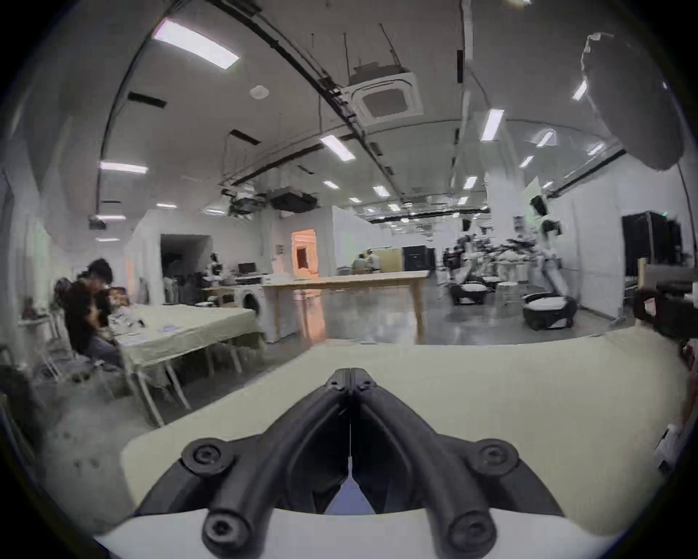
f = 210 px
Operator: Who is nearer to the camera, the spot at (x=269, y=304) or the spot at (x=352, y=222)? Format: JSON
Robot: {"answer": "spot at (x=269, y=304)"}
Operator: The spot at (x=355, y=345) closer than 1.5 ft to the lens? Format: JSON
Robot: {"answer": false}
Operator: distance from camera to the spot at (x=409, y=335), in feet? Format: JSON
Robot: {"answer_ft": 7.7}
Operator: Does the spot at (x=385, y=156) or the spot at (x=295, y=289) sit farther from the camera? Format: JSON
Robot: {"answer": "spot at (x=385, y=156)"}
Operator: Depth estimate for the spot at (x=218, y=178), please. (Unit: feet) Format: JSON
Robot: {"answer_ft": 21.0}
